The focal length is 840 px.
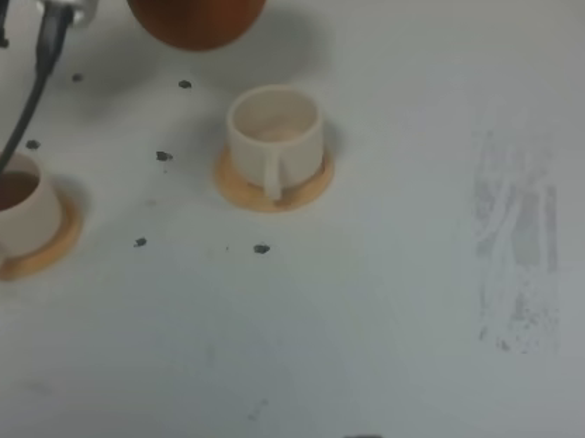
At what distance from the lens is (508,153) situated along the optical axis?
537 mm

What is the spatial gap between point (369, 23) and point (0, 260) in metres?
0.324

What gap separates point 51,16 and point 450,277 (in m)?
0.246

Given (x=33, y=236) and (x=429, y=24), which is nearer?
(x=33, y=236)

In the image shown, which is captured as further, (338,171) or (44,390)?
(338,171)

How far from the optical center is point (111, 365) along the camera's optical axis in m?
0.418

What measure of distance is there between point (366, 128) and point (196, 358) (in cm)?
20.7

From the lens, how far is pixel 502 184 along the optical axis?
518 millimetres

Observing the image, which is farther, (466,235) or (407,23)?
(407,23)

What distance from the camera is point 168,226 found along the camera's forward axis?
0.488 meters

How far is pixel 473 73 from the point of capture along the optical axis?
0.592m

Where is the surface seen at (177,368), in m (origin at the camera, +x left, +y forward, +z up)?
(0.057, 0.419, -0.075)

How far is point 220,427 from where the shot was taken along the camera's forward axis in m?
0.398

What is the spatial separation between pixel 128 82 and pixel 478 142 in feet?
0.766

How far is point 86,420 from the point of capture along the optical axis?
395 millimetres

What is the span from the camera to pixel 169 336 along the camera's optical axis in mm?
433

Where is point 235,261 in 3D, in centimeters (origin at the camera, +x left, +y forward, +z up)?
(3.2, 47.3, -2.4)

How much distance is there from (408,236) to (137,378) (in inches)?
6.95

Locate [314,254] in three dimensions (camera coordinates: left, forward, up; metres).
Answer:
(-0.012, 0.479, -0.020)

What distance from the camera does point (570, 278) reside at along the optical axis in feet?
1.545

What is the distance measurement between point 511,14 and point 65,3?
14.59 inches
